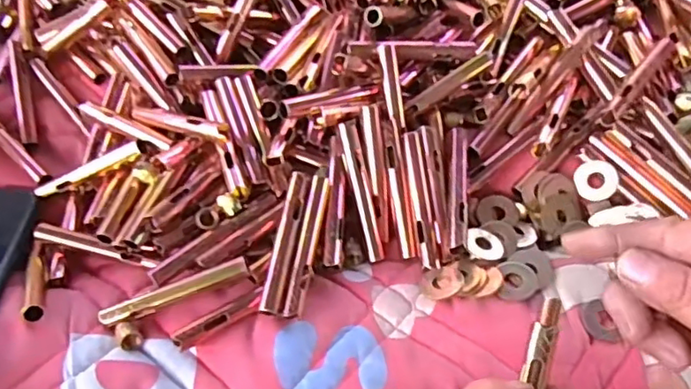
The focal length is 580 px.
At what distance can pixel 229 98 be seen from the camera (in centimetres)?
37.1

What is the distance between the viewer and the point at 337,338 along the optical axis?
311 mm

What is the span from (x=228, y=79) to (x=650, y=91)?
0.276m

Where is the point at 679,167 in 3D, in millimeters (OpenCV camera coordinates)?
(198, -16, 353)

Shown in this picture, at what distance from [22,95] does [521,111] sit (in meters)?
0.350

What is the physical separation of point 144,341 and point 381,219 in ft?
0.495

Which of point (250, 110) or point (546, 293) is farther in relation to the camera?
point (250, 110)

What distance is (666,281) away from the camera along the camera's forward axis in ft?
0.772

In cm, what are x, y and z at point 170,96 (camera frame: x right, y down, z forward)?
(-11.6, -6.4, 38.4)

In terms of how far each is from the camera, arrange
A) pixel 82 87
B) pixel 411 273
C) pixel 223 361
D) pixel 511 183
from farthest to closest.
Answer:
pixel 82 87
pixel 511 183
pixel 411 273
pixel 223 361

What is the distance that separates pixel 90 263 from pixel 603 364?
0.986 ft

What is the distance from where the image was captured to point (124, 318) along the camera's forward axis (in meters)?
0.311

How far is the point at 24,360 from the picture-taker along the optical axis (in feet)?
0.973

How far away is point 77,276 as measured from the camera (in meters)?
0.353

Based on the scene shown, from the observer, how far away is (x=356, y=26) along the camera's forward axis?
1.340ft

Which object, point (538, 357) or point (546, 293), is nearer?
point (538, 357)

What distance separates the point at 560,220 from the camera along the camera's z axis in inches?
14.13

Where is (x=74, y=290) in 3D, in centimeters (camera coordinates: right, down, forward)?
(-15.6, 5.5, 33.0)

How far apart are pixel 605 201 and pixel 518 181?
0.173 feet

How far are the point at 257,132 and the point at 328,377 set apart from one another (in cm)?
15.4

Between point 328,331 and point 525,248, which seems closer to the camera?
point 328,331

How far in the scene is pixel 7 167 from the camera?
40.0 cm

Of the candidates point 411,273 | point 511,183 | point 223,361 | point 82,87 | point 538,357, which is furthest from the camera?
point 82,87
